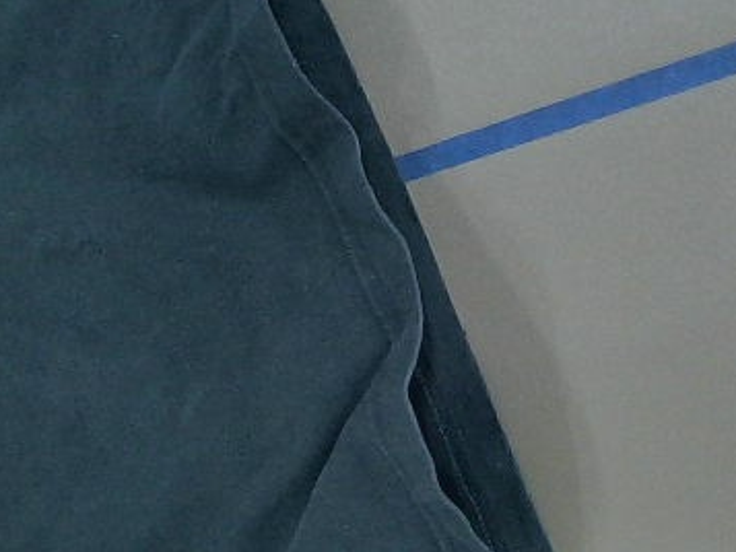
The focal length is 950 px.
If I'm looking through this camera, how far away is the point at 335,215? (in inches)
Its depth is about 13.5in.
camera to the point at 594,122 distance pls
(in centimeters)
Roughly 32.3cm from the viewpoint.
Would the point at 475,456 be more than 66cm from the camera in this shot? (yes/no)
no
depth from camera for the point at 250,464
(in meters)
Its depth is about 0.365m.
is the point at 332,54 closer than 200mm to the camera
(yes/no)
no
